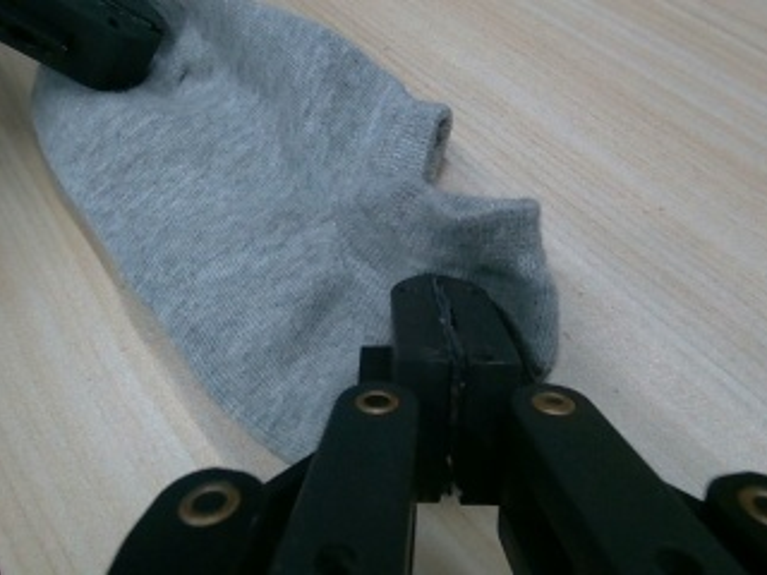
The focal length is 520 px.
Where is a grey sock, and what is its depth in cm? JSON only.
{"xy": [248, 171], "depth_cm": 13.0}
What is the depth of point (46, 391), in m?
0.123
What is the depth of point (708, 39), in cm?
14.6
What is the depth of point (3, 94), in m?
0.164
